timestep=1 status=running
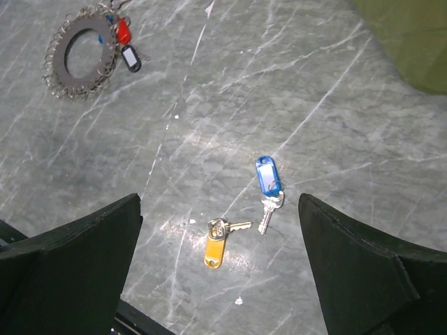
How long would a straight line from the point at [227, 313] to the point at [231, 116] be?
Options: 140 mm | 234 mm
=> 234 mm
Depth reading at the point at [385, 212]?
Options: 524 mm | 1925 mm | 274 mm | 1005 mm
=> 274 mm
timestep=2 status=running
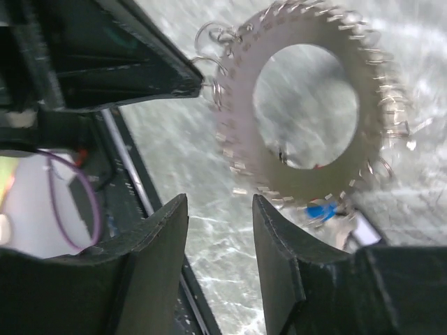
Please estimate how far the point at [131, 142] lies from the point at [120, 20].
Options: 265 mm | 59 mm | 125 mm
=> 265 mm
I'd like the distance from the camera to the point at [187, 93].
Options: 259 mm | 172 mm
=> 172 mm
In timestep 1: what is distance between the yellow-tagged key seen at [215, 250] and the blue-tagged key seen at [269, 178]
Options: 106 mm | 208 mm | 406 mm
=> 106 mm
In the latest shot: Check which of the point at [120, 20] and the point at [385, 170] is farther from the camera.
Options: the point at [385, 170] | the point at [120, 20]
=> the point at [385, 170]
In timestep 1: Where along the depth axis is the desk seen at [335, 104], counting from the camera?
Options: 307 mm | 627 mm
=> 307 mm
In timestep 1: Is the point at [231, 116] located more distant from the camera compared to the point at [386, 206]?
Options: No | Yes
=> Yes
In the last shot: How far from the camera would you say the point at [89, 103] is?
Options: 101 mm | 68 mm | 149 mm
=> 149 mm
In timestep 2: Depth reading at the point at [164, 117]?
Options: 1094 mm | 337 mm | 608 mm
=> 337 mm
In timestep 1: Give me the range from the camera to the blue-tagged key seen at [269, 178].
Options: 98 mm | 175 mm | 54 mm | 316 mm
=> 316 mm
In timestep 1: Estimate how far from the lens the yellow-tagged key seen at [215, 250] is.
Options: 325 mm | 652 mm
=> 325 mm
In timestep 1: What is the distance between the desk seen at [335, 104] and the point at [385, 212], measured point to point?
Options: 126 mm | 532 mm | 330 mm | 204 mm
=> 126 mm
